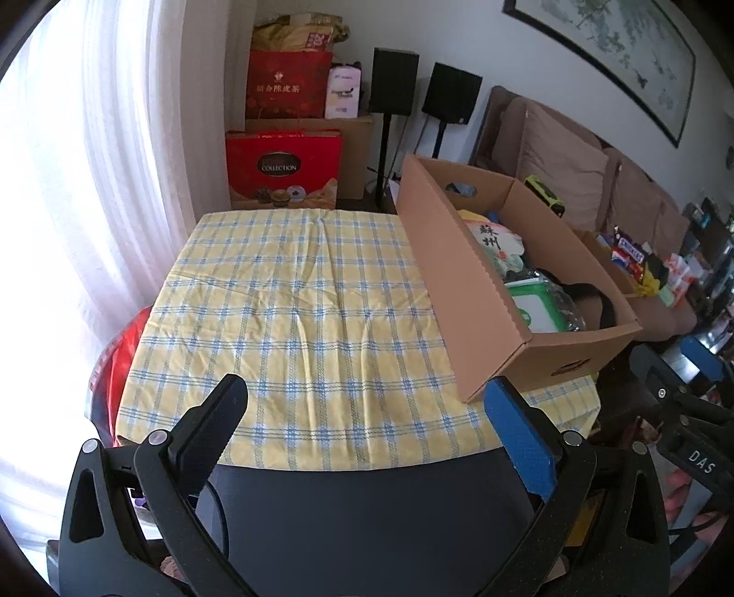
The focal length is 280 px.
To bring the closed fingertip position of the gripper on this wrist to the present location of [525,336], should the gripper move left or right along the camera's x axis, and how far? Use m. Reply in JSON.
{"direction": "right", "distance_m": 0.123}

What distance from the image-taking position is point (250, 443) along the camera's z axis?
214mm

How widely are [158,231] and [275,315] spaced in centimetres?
30.8

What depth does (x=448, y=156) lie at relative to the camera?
1153 millimetres

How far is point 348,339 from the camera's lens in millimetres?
307

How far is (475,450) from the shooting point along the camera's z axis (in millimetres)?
232

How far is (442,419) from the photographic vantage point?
0.253 metres

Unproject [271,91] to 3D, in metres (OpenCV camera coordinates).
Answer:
(-0.252, -0.556, 0.591)

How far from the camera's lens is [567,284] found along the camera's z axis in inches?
14.57

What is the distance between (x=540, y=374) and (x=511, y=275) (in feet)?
0.525

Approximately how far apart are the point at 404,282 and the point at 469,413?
0.635 ft

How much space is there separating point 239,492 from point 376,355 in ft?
0.650

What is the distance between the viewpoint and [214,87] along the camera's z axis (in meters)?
0.383

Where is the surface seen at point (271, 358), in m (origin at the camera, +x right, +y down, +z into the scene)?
(-0.096, 0.064, 0.277)

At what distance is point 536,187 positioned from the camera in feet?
2.108

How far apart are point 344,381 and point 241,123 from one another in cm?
73.8

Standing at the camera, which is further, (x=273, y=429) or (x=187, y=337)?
(x=187, y=337)

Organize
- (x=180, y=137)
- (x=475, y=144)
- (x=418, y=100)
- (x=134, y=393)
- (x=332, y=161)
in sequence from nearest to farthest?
(x=134, y=393)
(x=180, y=137)
(x=332, y=161)
(x=418, y=100)
(x=475, y=144)

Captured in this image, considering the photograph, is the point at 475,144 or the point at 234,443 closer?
the point at 234,443

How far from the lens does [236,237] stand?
1.338 ft

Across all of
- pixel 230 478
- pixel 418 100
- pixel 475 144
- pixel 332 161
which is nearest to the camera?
pixel 230 478

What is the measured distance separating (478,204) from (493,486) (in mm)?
498

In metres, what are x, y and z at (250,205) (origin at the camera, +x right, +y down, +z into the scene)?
(-0.328, -0.260, 0.738)

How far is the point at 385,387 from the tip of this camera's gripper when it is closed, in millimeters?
154

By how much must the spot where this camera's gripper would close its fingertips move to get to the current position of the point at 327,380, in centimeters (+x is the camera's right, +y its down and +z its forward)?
(-3.6, 4.7, 13.8)

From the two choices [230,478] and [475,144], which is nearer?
[230,478]

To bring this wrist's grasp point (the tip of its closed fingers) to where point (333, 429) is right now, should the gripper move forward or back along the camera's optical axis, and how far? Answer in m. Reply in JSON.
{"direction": "forward", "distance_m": 0.105}
